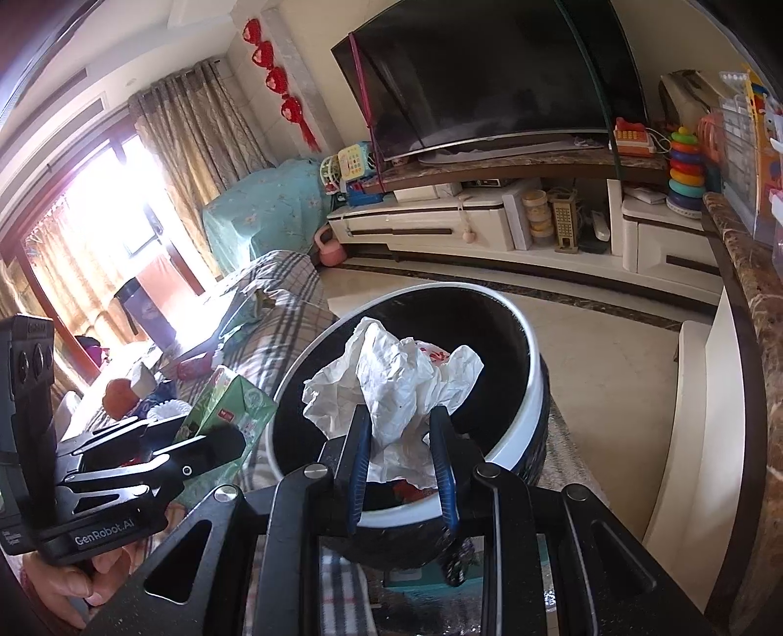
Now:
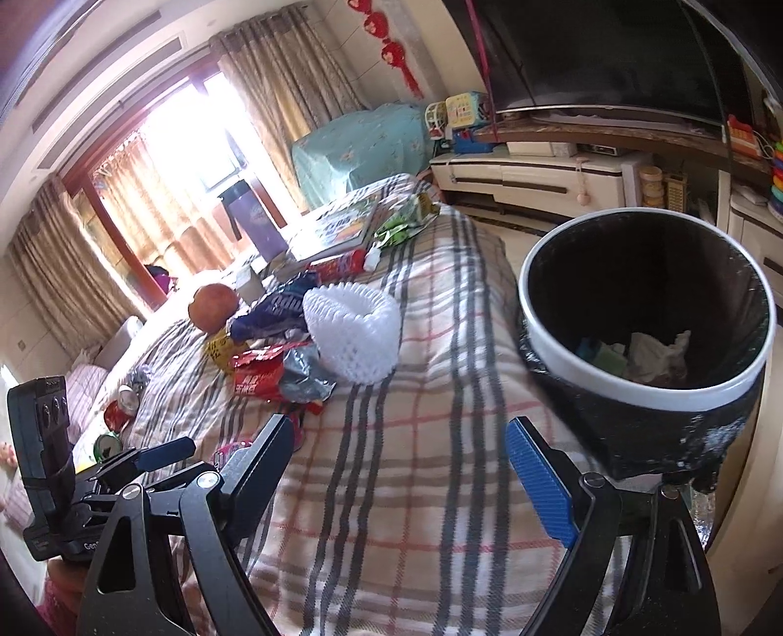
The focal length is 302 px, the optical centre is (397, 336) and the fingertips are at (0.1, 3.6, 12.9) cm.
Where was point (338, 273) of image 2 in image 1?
[194, 374]
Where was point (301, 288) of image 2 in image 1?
[160, 397]
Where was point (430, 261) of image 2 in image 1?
[248, 364]
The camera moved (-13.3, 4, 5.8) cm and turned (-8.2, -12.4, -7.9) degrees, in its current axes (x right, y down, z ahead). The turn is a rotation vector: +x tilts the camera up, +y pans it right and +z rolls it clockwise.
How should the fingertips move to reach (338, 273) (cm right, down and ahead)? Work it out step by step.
Same point in image 1: (194, 374)
Lens distortion: too large to triangulate
Depth ≈ 35.7 cm
Right of the camera ≈ -7.2 cm
Down from the camera ≈ -7.7 cm
From the fingertips = (right, down, depth) − fingertips = (-7.2, -7.7, 35.7) − (0.1, 3.6, 12.9) = (-7.3, -11.3, 22.8) cm
Is that point where the fingertips would close? no
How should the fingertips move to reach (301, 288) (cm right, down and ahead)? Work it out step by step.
Same point in image 1: (160, 397)
Lens distortion: too large to triangulate
Depth ≈ 27.9 cm
Right of the camera ≈ -9.3 cm
Down from the camera ≈ -4.6 cm
From the fingertips = (right, down, depth) − fingertips = (-9.3, -4.6, 27.9) − (0.1, 3.6, 12.9) = (-9.4, -8.2, 15.0) cm
Is that point where the fingertips would close? no
